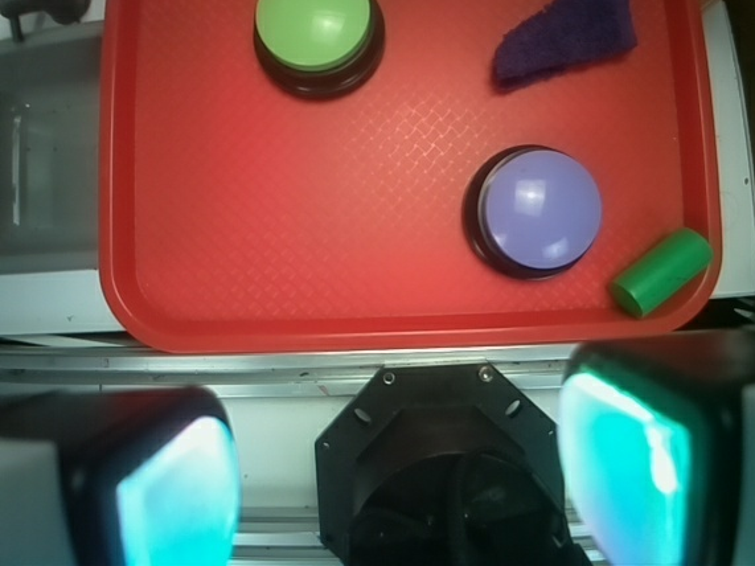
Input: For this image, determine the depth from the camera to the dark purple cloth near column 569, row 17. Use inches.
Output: 11.0 in
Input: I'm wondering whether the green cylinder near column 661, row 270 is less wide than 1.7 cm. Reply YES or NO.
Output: NO
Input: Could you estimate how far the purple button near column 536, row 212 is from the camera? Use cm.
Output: 26.1 cm
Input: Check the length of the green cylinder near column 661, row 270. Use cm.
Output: 7.1 cm
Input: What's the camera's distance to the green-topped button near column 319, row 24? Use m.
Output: 0.256 m
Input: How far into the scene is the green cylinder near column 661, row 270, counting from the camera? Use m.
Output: 0.271 m
